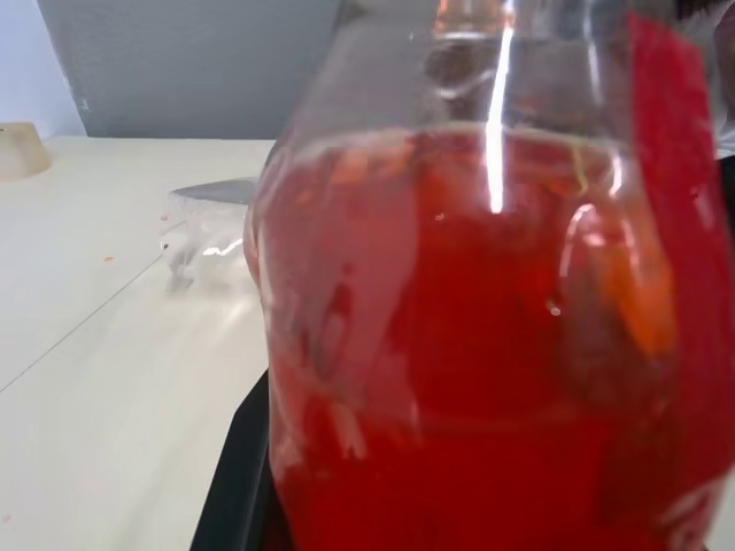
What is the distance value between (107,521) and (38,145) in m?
0.55

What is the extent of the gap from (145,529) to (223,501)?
5.44 inches

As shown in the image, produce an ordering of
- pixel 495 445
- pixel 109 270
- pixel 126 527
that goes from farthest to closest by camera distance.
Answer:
pixel 109 270 > pixel 126 527 > pixel 495 445

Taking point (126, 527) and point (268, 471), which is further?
point (126, 527)

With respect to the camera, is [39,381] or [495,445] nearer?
[495,445]

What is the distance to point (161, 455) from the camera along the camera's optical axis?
19.3cm

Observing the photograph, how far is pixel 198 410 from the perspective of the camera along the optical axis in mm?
213

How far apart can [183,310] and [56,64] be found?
0.65 metres

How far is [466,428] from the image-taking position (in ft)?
0.21

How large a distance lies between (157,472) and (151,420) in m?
0.03

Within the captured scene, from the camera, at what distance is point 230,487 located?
2.43 inches

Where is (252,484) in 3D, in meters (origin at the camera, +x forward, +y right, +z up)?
(0.062, -0.016, -0.028)

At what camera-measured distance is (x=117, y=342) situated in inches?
10.21

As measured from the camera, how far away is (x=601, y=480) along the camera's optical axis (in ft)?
0.23

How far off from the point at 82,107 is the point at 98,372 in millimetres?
668

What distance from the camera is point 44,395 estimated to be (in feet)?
0.75

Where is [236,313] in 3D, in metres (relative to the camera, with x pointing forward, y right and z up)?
(0.273, -0.080, -0.022)

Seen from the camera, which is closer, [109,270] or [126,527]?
[126,527]

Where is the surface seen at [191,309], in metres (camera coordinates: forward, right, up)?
(0.281, -0.110, -0.020)

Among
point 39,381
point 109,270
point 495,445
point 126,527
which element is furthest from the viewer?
point 109,270

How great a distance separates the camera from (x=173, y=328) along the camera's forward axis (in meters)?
0.27

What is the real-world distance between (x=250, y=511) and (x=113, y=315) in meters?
0.27

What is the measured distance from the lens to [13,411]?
0.22m
